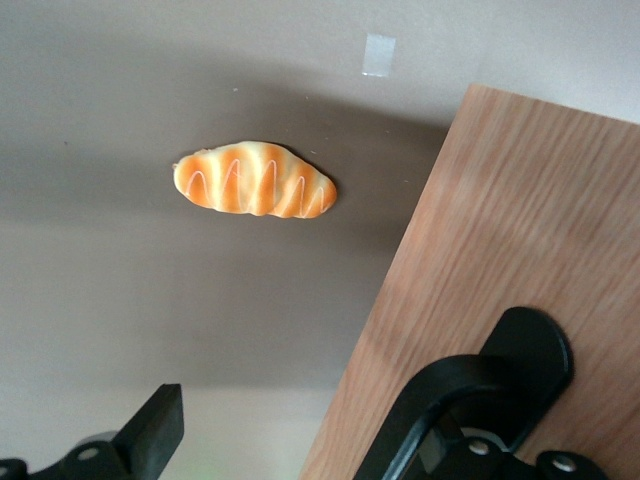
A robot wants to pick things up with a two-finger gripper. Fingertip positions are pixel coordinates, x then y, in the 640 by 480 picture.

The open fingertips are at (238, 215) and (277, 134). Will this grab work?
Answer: Yes

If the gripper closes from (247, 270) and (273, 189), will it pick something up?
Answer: No

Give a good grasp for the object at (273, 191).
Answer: [[218, 212], [294, 143]]

